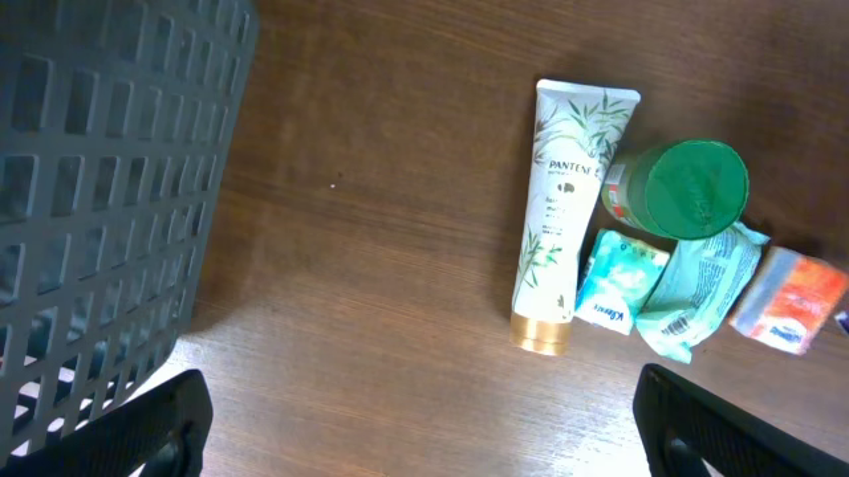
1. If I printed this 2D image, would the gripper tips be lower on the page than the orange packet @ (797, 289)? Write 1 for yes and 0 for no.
1
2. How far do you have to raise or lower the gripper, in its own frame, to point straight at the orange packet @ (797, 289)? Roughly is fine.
down: 0.10m
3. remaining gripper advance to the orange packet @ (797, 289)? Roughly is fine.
0.19m
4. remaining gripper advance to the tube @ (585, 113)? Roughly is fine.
0.26m
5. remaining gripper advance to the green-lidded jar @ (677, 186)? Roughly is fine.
0.19m
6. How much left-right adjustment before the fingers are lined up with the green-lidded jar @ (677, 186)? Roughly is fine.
right: 0.16m
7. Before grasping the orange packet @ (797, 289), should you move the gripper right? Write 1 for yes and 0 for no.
1
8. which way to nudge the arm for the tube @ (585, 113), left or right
right
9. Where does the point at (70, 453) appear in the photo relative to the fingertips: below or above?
below
